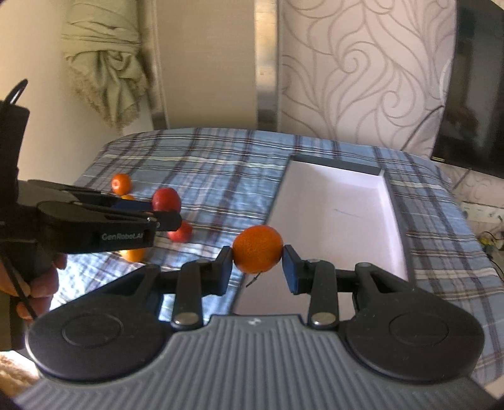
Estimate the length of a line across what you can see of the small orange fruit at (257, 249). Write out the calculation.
True size ≈ 2.9 cm
Edges: (250, 227), (265, 271)
Size in the image = √((265 − 250)² + (271 − 227)²) = 46 px
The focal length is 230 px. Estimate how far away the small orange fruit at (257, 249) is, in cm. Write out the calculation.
Depth = focal length × true size / size in the image = 230 × 2.9 / 46 = 14.5 cm
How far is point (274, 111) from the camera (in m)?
0.570
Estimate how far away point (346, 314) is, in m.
0.193
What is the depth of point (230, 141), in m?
0.504
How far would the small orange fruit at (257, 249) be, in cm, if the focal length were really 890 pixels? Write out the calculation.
Depth = focal length × true size / size in the image = 890 × 2.9 / 46 = 56.1 cm
